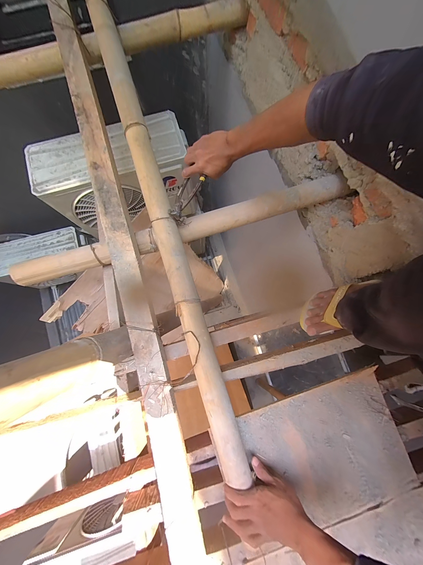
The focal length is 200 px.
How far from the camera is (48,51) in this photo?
604 millimetres

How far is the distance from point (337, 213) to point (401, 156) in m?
0.395

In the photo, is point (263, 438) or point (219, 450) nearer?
point (219, 450)

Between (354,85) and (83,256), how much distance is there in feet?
1.884

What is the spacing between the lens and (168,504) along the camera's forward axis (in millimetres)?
363

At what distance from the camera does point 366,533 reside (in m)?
0.361

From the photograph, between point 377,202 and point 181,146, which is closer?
point 377,202

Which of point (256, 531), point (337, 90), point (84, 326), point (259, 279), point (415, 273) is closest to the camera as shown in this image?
point (415, 273)

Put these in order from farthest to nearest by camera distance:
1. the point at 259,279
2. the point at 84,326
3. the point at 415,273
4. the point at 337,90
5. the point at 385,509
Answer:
1. the point at 259,279
2. the point at 84,326
3. the point at 385,509
4. the point at 337,90
5. the point at 415,273

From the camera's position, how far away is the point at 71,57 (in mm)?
560

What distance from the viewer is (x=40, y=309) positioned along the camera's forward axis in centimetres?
179.1

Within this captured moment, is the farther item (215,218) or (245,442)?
(215,218)

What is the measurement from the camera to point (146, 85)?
3.010 ft

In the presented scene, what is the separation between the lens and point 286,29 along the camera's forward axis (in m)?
0.499

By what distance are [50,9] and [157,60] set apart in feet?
1.275

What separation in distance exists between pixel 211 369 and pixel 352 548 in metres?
0.442

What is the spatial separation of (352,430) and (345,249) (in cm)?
43.6

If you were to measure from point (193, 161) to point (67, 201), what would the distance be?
72.7cm

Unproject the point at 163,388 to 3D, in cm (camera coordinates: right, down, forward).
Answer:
(-9.6, 22.0, 40.1)

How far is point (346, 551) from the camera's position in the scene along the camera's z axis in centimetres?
25.1

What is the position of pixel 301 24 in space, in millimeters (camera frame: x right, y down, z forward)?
(197, -556, 445)

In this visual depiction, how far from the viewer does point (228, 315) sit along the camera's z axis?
6.529 ft

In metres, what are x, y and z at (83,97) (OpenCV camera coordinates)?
(-0.327, -0.470, 0.541)
